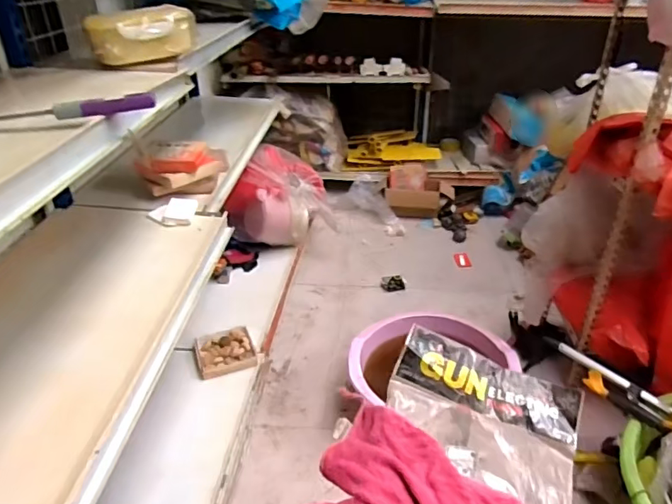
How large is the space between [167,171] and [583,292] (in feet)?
3.357

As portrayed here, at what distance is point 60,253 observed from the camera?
1022 mm

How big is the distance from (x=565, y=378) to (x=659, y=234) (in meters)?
0.473

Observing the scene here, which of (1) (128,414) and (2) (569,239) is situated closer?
(1) (128,414)

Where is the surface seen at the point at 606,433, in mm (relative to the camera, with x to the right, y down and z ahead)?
(649, 436, 1149)

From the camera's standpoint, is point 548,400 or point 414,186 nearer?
point 548,400

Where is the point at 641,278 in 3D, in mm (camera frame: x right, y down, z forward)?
(722, 63, 1126)

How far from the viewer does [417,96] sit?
8.055 feet

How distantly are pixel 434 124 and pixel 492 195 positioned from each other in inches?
21.57

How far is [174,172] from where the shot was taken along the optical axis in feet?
3.737

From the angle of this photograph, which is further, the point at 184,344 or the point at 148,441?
the point at 184,344

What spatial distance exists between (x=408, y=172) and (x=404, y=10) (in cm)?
63.8

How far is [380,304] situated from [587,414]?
70.1 centimetres

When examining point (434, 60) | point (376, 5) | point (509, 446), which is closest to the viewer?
point (509, 446)

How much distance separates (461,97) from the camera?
2.406 m

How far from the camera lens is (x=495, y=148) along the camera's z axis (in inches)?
86.92

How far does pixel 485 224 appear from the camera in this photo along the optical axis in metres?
2.071

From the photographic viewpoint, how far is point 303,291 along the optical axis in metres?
1.718

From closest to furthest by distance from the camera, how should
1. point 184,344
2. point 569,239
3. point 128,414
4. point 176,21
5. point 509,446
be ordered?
point 509,446
point 128,414
point 176,21
point 569,239
point 184,344

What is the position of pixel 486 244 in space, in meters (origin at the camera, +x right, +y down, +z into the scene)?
(0.601, -0.029, 1.953)

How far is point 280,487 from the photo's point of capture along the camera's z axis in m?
1.081

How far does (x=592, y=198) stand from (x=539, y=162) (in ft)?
3.030

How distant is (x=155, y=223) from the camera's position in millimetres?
1113
